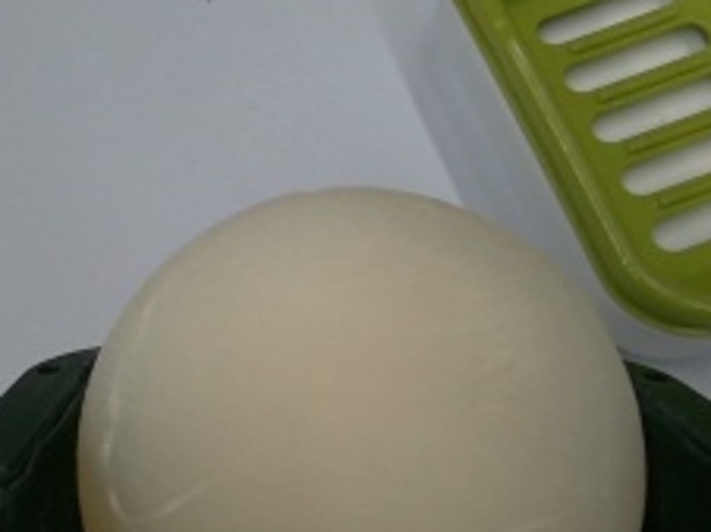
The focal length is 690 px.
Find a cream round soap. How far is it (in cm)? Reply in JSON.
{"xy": [363, 448], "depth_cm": 6.8}
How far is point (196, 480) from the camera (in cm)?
7.0
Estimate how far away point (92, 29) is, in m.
0.234
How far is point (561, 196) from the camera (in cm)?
16.0
